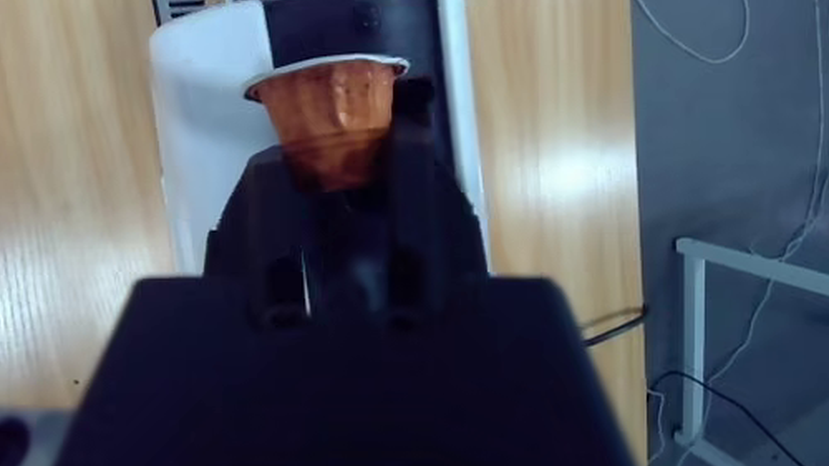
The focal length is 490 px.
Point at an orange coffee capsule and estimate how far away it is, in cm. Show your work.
Pixel: (332, 120)
Endpoints: (325, 61), (334, 190)
Size in pixels = √((334 − 325)² + (190 − 61)²) = 129 px
Actual size ≈ 2.8 cm
Distance = focal length × actual size / size in pixels = 490 × 2.8 / 129 = 10.6 cm
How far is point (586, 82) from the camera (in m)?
0.437
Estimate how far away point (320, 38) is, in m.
0.123
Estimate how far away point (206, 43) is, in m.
0.124
